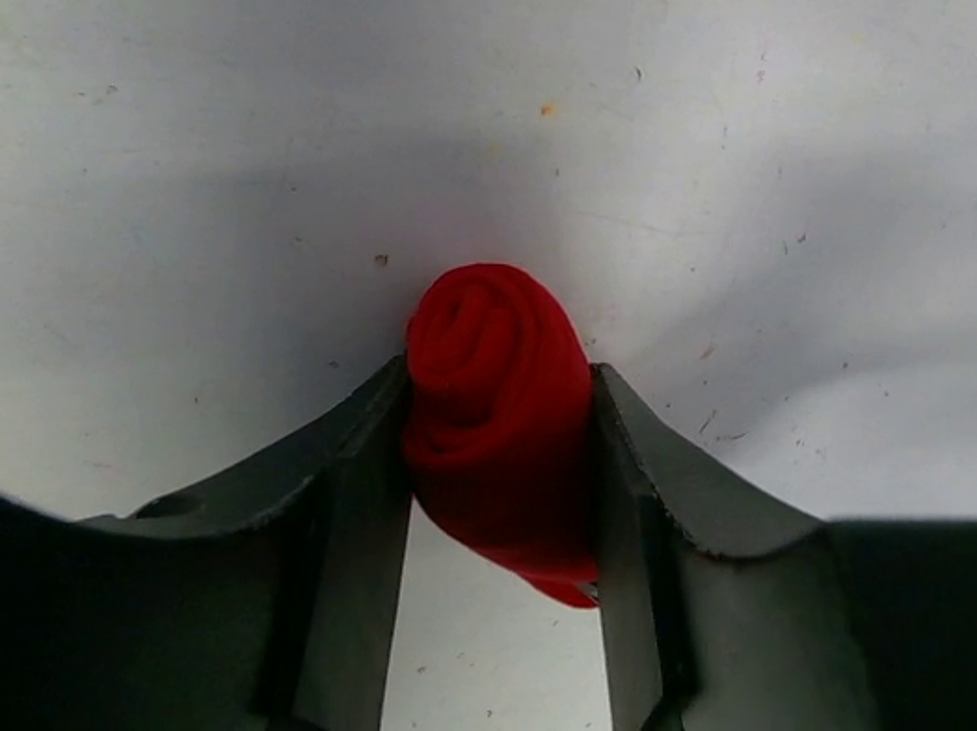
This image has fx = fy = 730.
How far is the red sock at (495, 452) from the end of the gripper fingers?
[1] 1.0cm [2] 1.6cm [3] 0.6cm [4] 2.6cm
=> 4
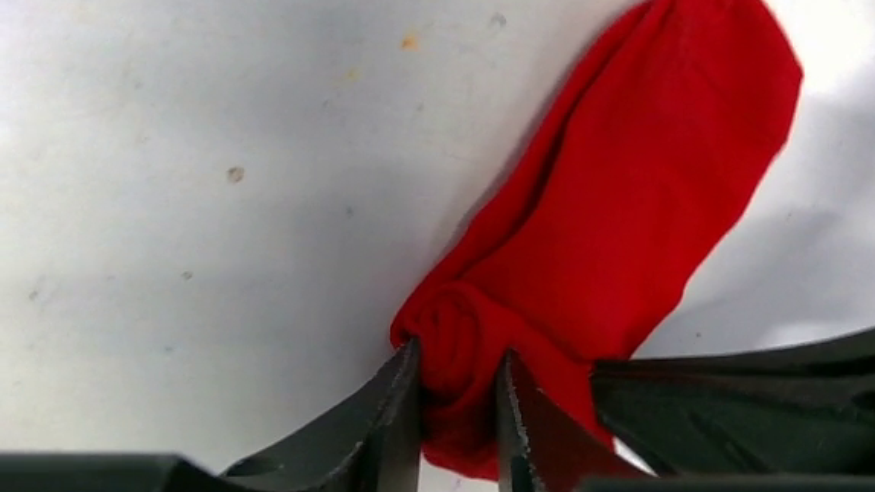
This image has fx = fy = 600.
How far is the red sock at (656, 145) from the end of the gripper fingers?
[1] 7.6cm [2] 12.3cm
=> 1
